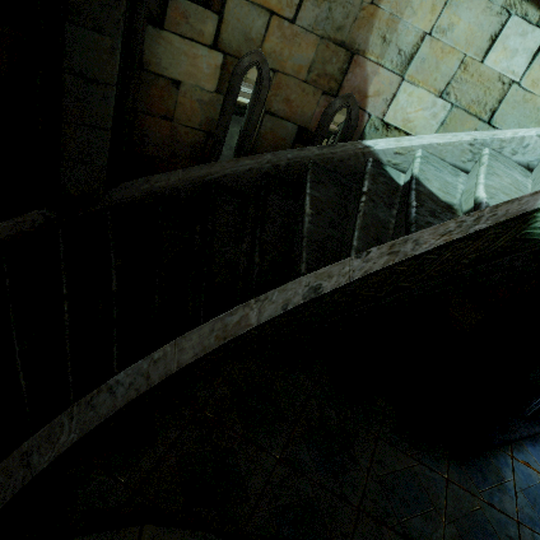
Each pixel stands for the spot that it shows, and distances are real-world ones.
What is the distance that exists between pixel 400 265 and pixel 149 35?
313 cm

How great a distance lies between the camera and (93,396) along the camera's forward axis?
107 inches

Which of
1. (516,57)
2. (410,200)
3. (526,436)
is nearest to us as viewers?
(410,200)

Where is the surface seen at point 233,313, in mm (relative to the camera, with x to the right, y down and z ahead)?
(-202, 264, 2423)

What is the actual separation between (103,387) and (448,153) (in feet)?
11.0

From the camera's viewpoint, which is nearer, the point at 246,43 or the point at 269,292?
the point at 269,292

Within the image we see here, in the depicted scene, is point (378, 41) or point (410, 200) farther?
point (378, 41)

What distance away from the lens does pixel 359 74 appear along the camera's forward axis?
3897 millimetres

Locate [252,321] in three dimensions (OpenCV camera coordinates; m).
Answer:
(-0.09, 0.29, 2.25)

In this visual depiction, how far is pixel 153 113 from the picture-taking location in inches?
161

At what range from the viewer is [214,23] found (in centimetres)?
369

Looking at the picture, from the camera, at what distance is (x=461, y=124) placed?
3842 millimetres

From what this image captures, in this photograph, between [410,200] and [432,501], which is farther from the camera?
[432,501]

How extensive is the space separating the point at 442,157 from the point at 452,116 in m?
0.53

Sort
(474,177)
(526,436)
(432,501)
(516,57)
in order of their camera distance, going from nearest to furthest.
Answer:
(474,177)
(516,57)
(432,501)
(526,436)

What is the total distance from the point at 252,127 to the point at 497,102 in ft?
7.69

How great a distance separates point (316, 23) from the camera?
3713 mm

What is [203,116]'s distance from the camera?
418cm

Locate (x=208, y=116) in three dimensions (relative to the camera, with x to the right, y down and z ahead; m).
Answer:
(-0.58, -1.50, 4.19)

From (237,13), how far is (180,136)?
1.23 m

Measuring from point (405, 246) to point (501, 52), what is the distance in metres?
2.75

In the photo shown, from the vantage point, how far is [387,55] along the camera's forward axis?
12.4ft

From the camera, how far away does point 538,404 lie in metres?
5.25
